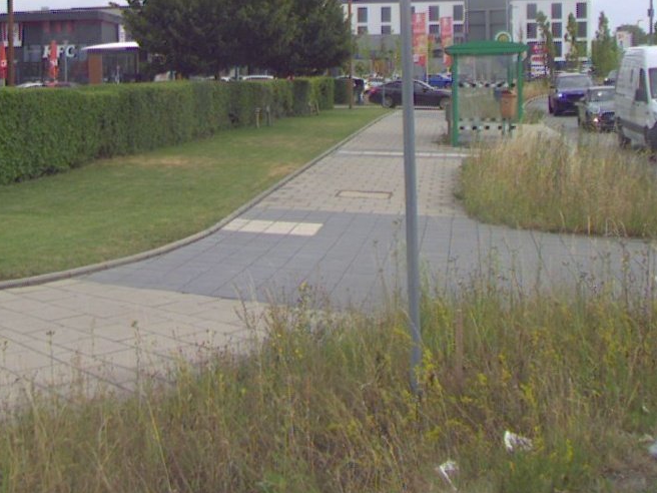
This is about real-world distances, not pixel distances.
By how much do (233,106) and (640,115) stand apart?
35.4ft

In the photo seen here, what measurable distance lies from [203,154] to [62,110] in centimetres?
400

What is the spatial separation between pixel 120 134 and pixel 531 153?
8046mm

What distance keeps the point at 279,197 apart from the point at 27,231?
4.66m

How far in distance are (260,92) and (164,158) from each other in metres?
14.4

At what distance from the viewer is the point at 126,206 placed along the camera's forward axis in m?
12.5

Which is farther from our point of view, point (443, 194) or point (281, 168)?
point (281, 168)

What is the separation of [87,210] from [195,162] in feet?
20.9

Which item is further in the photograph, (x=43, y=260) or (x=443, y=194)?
(x=443, y=194)

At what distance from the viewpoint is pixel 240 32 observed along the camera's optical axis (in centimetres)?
2885

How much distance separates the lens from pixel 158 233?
407 inches

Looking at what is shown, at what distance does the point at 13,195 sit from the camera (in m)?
13.1

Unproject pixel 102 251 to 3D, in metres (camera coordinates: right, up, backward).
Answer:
(-2.11, -0.06, -9.19)

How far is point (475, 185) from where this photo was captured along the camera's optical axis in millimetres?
14586

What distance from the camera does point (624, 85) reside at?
2821cm

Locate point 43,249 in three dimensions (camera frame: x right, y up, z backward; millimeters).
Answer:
(-2666, -51, -9120)

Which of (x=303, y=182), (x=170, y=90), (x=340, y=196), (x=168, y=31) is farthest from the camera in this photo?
(x=168, y=31)

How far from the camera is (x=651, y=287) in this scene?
895cm

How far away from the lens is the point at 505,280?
29.8 ft

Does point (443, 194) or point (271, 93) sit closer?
point (443, 194)

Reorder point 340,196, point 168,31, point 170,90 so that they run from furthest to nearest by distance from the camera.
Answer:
point 168,31
point 170,90
point 340,196

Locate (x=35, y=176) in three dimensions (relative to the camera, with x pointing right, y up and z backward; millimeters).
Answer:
(-4590, 1007, -15141)

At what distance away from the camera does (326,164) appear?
1871 centimetres
